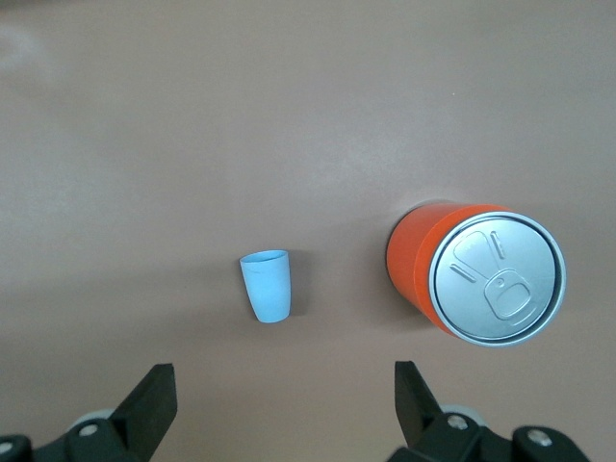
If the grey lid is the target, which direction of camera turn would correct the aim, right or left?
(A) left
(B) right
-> (B) right
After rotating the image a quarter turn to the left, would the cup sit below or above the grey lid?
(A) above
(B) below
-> (B) below
